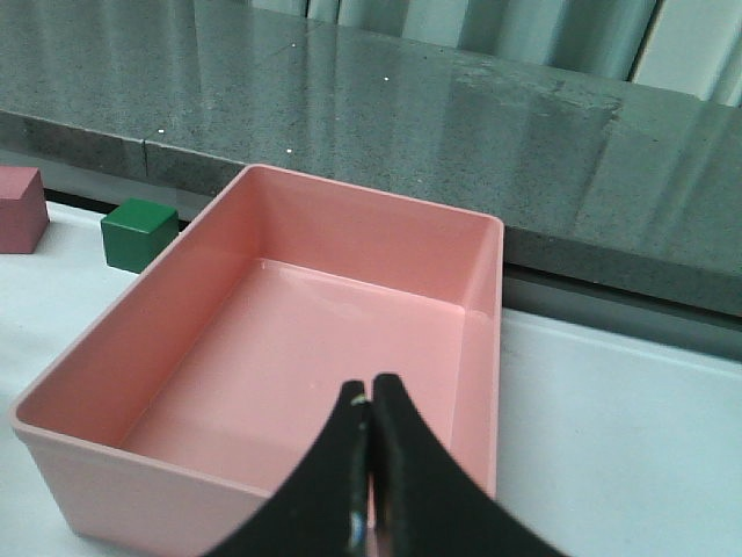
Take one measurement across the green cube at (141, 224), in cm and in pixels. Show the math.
Actual size ≈ 7.2 cm
Endpoints: (106, 260), (161, 205)
Size in pixels = √((161 - 106)² + (260 - 205)²) = 78 px
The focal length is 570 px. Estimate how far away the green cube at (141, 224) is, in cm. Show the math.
Depth = focal length × actual size / size in pixels = 570 × 7.2 / 78 = 52.6 cm
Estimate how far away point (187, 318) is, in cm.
44.3
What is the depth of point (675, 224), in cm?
55.5
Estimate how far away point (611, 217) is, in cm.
55.0
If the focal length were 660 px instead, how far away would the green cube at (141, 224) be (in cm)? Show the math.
Depth = focal length × actual size / size in pixels = 660 × 7.2 / 78 = 60.9 cm
